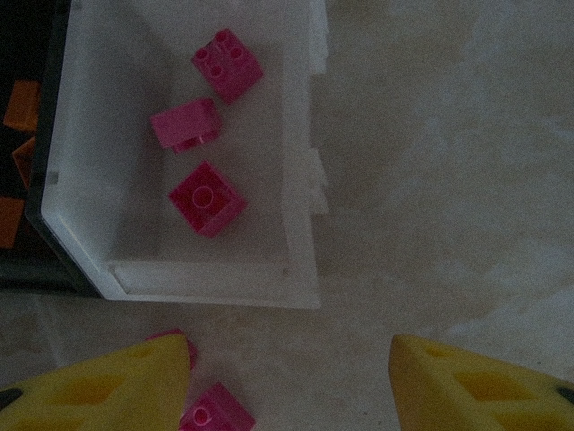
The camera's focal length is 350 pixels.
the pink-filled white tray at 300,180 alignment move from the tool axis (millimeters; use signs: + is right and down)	4, -27
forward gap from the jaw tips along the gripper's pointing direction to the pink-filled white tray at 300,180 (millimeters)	59
